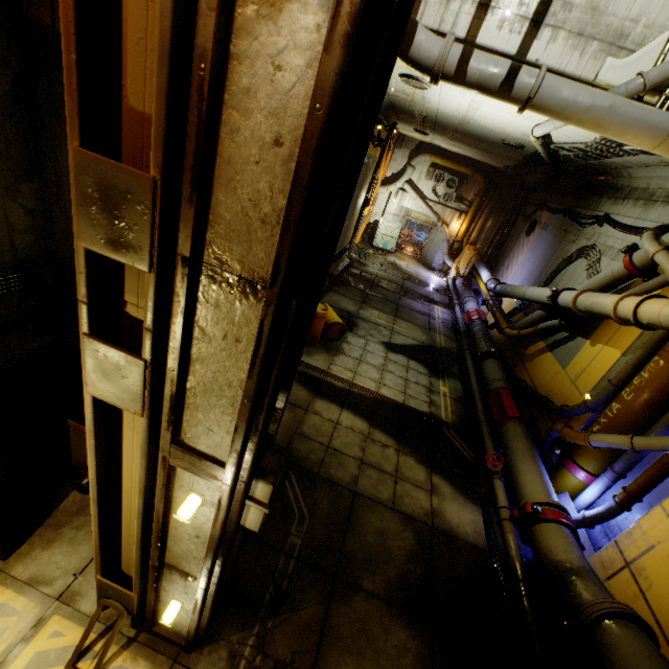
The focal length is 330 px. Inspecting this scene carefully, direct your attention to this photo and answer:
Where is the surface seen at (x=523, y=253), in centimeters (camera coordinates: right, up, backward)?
(883, 379, -1565)

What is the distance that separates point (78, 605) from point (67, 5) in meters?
5.33

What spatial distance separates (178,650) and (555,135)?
12.5 m

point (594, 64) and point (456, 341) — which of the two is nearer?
point (594, 64)

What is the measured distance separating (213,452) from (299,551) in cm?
363

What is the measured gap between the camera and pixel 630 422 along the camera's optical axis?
6.44 metres

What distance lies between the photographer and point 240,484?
2.40 metres

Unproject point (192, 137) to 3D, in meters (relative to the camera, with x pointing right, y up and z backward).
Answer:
(-0.60, 0.84, -1.42)

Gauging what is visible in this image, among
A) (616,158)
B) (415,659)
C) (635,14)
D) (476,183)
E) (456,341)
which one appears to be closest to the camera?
(415,659)

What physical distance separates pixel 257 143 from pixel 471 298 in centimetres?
1760

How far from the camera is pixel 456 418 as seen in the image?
9148 mm

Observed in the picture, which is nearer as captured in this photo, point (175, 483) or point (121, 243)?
point (121, 243)

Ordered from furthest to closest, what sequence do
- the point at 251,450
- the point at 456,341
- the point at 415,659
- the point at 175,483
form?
the point at 456,341
the point at 415,659
the point at 175,483
the point at 251,450

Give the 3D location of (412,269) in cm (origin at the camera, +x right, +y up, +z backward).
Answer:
(513, 431, -2205)

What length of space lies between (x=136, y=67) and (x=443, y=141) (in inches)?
787

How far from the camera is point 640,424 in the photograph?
20.9 feet

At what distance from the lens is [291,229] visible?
148 cm

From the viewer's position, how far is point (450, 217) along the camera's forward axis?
22.6 meters

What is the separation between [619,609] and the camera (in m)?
4.29

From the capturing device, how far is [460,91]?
7.91 metres

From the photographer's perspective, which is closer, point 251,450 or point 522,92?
point 251,450

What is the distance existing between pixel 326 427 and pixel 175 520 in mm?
4747

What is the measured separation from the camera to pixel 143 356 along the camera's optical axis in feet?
6.54
